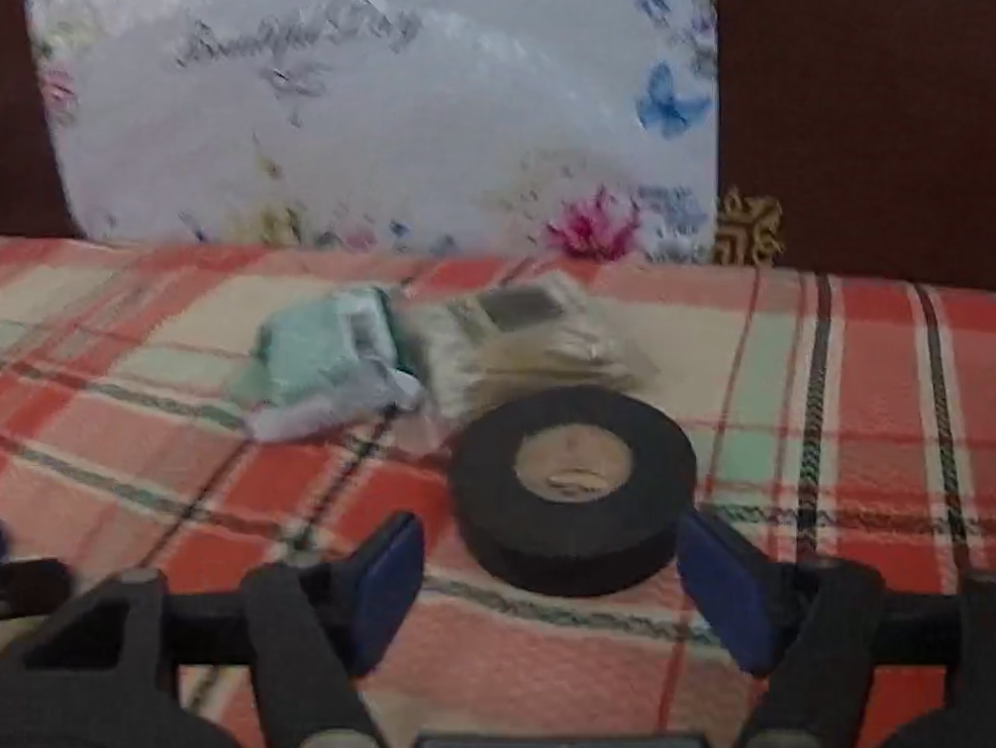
**Question:** From the camera's view, the space between the black tape roll near (573, 484) and the plaid bedcover near (51, 388) lies on which side of the plaid bedcover near (51, 388), right or left?
**Answer:** Right.

**Question:** If the black tape roll near (573, 484) should be pushed toward the plaid bedcover near (51, 388), do the fingers go on its left or right side in the camera image?
**Answer:** Right.

